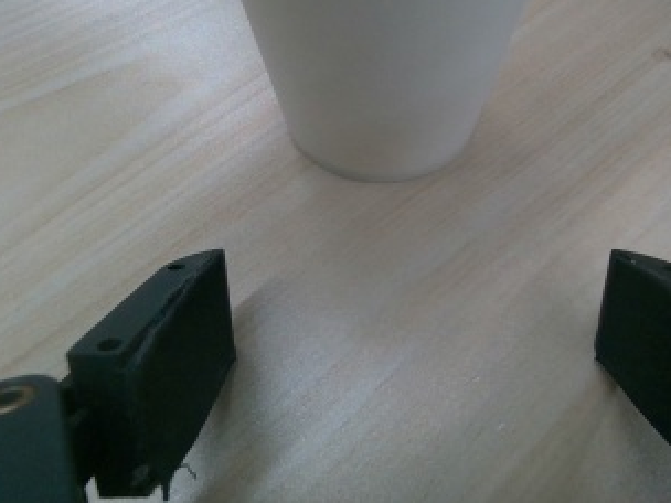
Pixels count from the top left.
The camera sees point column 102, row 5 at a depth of 17 cm.
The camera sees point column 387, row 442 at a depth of 9 cm.
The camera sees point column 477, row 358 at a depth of 10 cm.
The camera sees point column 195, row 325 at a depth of 8 cm.
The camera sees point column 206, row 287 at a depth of 8 cm.
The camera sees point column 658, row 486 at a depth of 9 cm.
